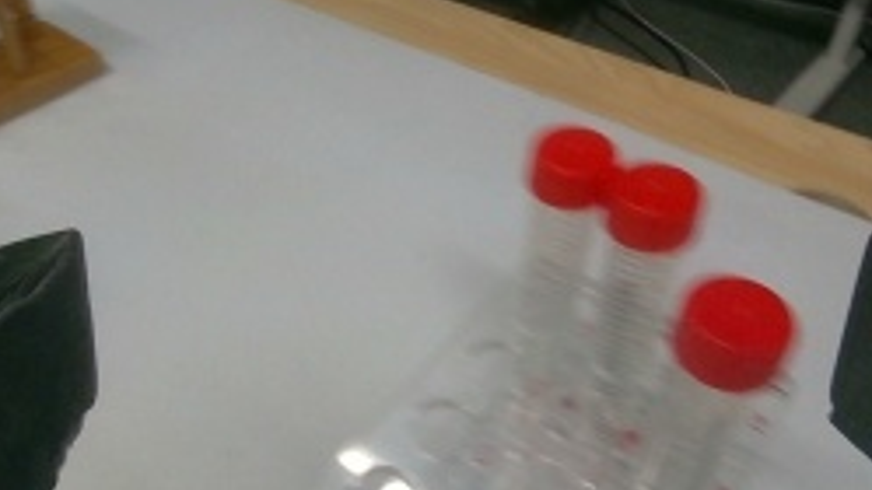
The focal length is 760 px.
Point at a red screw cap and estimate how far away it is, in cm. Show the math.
Pixel: (733, 330)
Edge pixels: (712, 386), (754, 282)
Size in the image = sqrt((754 - 712)^2 + (386 - 282)^2) = 112 px
Physical size: about 2.1 cm
Depth = focal length * physical size / size in the image = 760 * 2.1 / 112 = 14.2 cm
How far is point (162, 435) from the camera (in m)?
0.270
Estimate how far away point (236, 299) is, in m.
0.318
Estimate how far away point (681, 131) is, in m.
0.425
